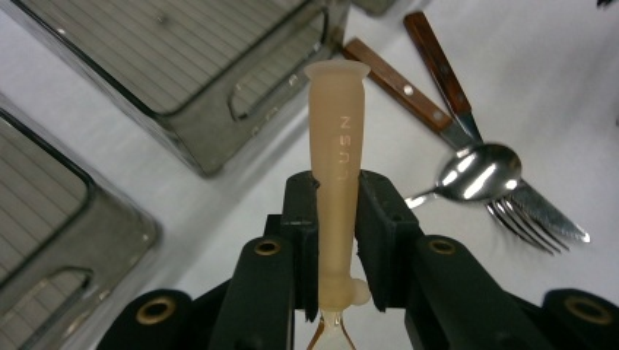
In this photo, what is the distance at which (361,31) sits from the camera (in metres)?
0.259

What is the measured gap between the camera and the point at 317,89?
0.083 metres

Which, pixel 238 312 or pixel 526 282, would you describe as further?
pixel 526 282

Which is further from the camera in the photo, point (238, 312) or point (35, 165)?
point (35, 165)

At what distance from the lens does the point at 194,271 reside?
0.607 ft

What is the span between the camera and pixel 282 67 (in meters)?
0.189

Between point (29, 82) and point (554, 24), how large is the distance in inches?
16.53

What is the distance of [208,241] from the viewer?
192 millimetres

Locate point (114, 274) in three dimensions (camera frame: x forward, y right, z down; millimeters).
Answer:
(170, -105, 54)

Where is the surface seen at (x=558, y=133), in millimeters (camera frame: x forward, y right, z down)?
(227, 180, -30)

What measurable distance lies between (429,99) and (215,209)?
0.535ft

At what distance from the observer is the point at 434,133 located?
0.224 m

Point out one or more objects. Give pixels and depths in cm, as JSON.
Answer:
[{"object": "knife", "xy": [555, 219], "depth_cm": 19.4}, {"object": "fork", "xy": [520, 222], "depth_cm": 19.7}]

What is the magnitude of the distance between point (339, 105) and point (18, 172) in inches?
9.03

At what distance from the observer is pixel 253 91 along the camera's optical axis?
17.8cm

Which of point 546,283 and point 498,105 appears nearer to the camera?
point 546,283

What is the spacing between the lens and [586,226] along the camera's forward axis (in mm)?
201

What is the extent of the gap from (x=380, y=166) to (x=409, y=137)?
0.105 feet
